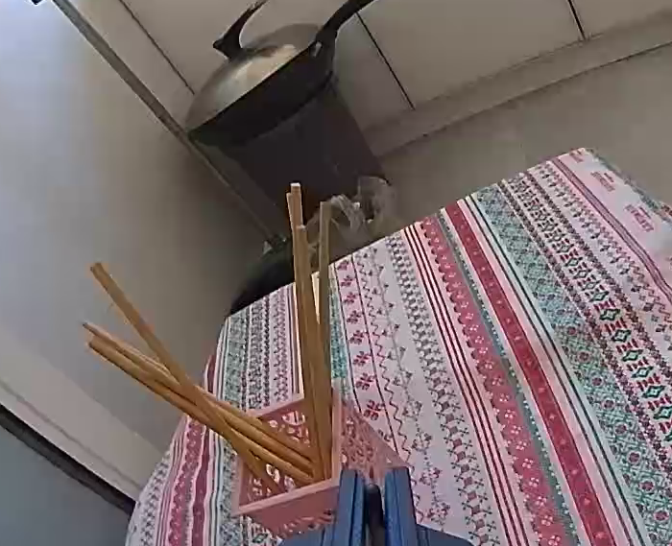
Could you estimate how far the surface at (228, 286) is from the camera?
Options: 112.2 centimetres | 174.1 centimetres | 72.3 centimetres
112.2 centimetres
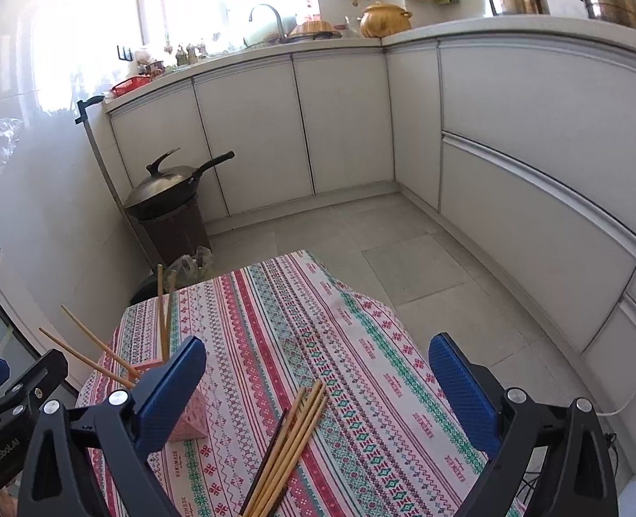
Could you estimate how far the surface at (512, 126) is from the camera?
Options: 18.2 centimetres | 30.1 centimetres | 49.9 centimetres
49.9 centimetres
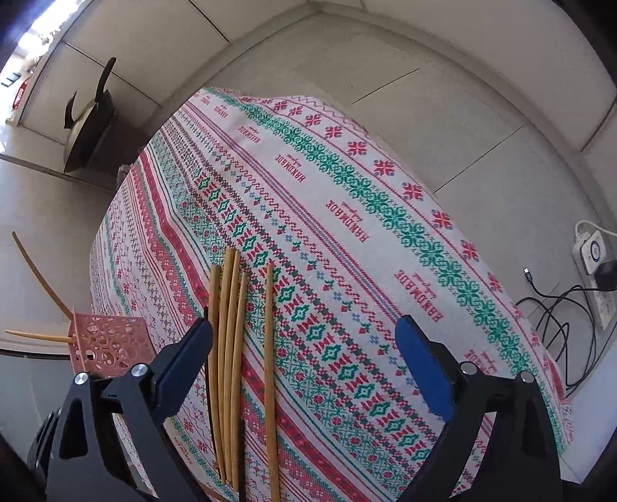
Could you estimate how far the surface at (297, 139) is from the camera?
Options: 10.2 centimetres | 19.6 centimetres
19.6 centimetres
